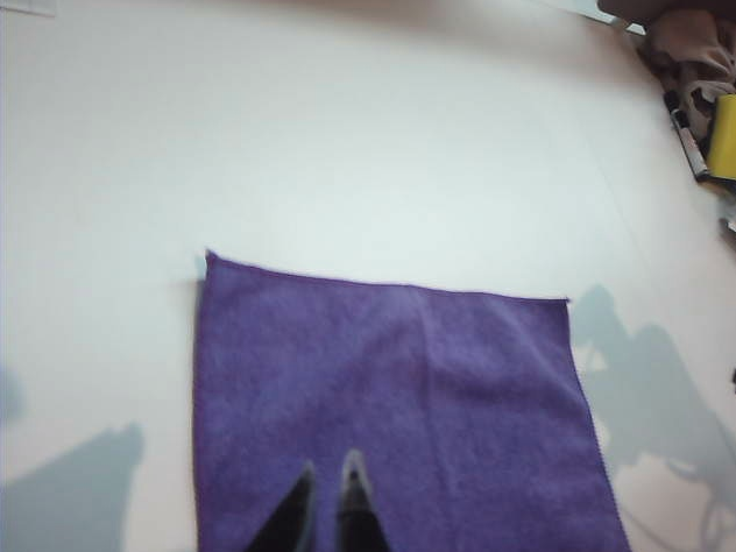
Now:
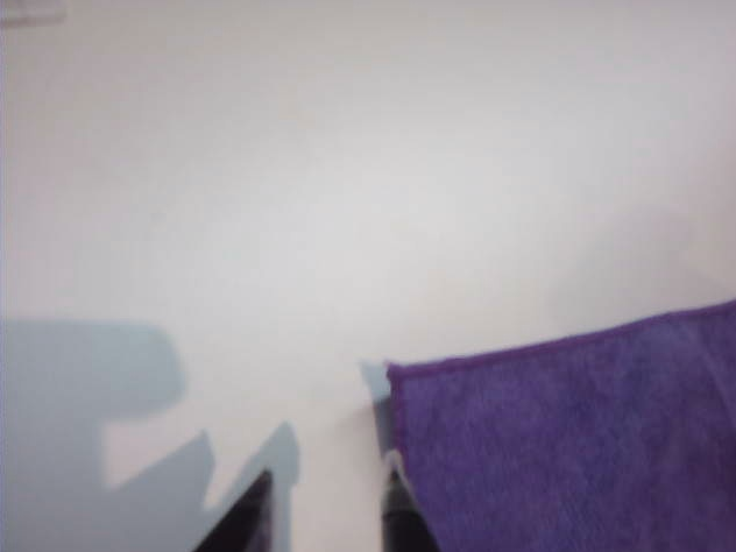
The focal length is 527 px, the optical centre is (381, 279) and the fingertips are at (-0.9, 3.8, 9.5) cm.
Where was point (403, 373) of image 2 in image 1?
[217, 260]
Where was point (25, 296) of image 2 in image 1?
out of view
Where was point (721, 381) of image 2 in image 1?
[433, 330]
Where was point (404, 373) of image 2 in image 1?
[218, 261]
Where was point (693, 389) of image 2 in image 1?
[407, 325]
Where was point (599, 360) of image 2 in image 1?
[354, 296]
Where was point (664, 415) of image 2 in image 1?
[383, 333]
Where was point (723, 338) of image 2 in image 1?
[445, 309]
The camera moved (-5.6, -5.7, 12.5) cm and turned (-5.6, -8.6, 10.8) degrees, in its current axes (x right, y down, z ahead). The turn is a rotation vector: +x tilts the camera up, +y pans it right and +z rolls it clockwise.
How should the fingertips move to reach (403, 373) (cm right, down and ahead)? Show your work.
Same point in image 1: (217, 260)
Lens distortion: small
With the camera's turn undone = (217, 260) rotated by (5.6, 8.6, -10.8) degrees = (294, 233)
Shift in y = 233 - 373 = -140 px
Pixels from centre = 233 - 279 = -46 px
Depth = (focal length × move down - pixels from centre × move ahead) / shift = (527 × (-5.7) - (-46) × 12.5) / (-140) = (-3003.9 - (-575)) / (-140) = -2428.9 / (-140) = 17.3 cm
Right of the camera = (x - centre x) × depth / focal length = (403 - 381) × 17.3 / 527 = 0.7 cm
Down from the camera = (y - centre y) × depth / focal length = (373 - 279) × 17.3 / 527 = 3.1 cm
Offset = (right, down, depth) - fingertips = (0.7, 3.1, 17.3) - (-0.9, 3.8, 9.5) = (1.6, -0.7, 7.8) cm
Between the fingers? no
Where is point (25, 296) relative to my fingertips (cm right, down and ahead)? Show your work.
Same point in image 1: out of view, so can't triangulate
Estimated depth ≈ 15.8 cm
Right of the camera = (x - centre x) × depth / focal length = (25 - 381) × 15.8 / 527 = -10.7 cm
Down from the camera = (y - centre y) × depth / focal length = (296 - 279) × 15.8 / 527 = 0.5 cm
Offset = (right, down, depth) - fingertips = (-10.7, 0.5, 15.8) - (-0.9, 3.8, 9.5) = (-9.8, -3.3, 6.3) cm
Between the fingers? no
